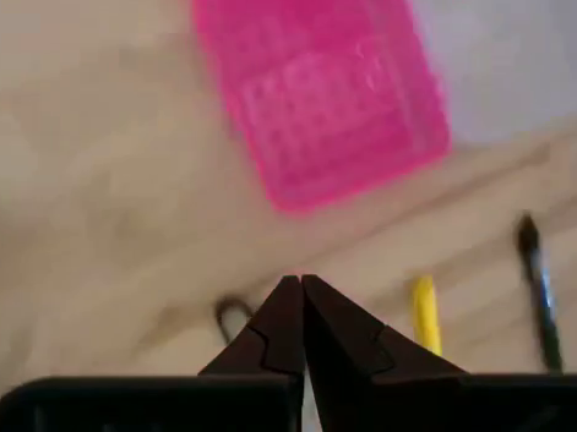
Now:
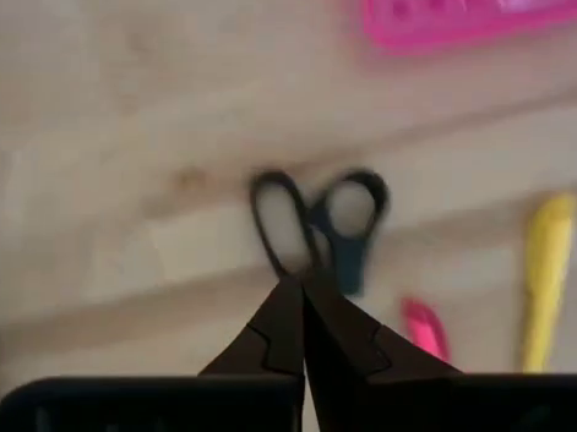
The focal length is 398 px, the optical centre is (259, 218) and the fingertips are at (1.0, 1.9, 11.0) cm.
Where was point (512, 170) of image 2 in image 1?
[389, 265]
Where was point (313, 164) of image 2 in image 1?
[256, 287]
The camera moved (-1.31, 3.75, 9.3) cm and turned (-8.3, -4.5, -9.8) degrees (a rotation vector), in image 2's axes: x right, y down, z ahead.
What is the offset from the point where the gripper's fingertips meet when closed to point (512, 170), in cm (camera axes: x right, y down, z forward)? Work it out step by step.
Match in image 1: (389, 265)
Lens distortion: small
Corrected for the turn = (389, 265) rotated by (8.3, 4.5, 9.8) degrees = (418, 232)
Shift in x = 418 - 512 = -94 px
Pixels from centre = 418 - 259 = 159 px
Depth = (focal length * move right - pixels from centre * move ahead) / shift = (398 * (-1.31) - 159 * 9.3) / (-94) = (-521.38 - 1478.7) / (-94) = -2000.08 / (-94) = 21.3 cm
Right of the camera ~ 13.7 cm
Down from the camera ~ -2.6 cm
From the fingertips = (right, down, depth) - fingertips = (13.7, -2.6, 21.3) - (1.0, 1.9, 11.0) = (12.7, -4.5, 10.3) cm
Is that point where the fingertips would close? no
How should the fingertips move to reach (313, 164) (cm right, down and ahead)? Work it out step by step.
Match in image 1: (256, 287)
Lens distortion: small
Corrected for the turn = (256, 287) rotated by (8.3, 4.5, 9.8) degrees = (280, 230)
Shift in y = 230 - 164 = 66 px
Pixels from centre = 230 - 218 = 12 px
Depth = (focal length * move down - pixels from centre * move ahead) / shift = (398 * 3.75 - 12 * 9.3) / 66 = (1492.5 - 111.6) / 66 = 1380.9 / 66 = 20.9 cm
Right of the camera = (x - centre x) * depth / focal length = (313 - 259) * 20.9 / 398 = 2.8 cm
Down from the camera = (y - centre y) * depth / focal length = (164 - 218) * 20.9 / 398 = -2.8 cm
From the fingertips = (right, down, depth) - fingertips = (2.8, -2.8, 20.9) - (1.0, 1.9, 11.0) = (1.8, -4.7, 9.9) cm
Is that point where the fingertips would close? no
